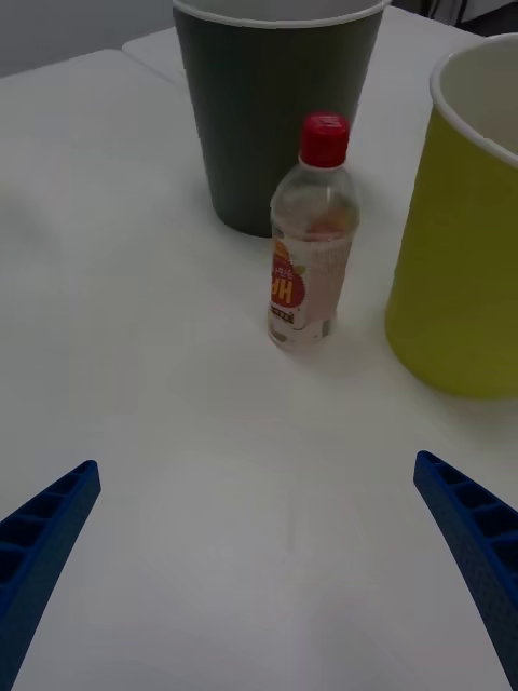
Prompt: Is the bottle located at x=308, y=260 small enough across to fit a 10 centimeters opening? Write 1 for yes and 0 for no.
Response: 1

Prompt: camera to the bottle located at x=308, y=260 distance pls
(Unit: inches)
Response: Approx. 12.5 inches

